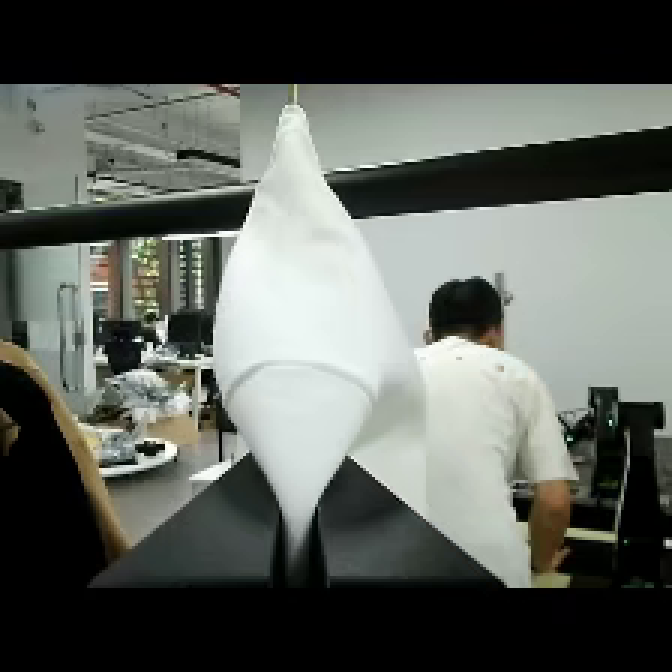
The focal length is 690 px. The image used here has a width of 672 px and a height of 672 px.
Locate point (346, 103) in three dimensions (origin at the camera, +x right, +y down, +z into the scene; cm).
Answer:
(35.6, -176.6, 452.2)

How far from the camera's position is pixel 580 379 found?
4019mm

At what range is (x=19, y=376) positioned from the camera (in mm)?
870

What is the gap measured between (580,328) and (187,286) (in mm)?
3989

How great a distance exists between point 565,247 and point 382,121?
1.397 meters

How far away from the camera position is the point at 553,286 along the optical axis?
4085mm

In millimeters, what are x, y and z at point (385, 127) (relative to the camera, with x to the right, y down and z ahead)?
(595, -1565, 4400)

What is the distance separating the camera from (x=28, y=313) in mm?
4810

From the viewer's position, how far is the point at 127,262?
672.4cm

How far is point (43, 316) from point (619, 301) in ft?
12.199

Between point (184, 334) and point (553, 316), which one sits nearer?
point (553, 316)

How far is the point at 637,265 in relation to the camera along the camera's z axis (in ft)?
12.703

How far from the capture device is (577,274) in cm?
402.2

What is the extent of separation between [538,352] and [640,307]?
1.950 feet

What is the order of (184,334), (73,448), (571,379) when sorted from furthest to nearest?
(184,334) > (571,379) > (73,448)

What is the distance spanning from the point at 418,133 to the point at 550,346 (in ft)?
5.079

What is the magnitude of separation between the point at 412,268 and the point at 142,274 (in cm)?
323.6

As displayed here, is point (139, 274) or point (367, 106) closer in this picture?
point (367, 106)

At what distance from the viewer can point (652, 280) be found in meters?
3.838

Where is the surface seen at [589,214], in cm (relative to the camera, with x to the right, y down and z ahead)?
(171.8, -91.2, 398.7)

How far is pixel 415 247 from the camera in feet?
14.646

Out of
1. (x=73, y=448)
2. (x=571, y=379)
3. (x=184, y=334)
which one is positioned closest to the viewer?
(x=73, y=448)
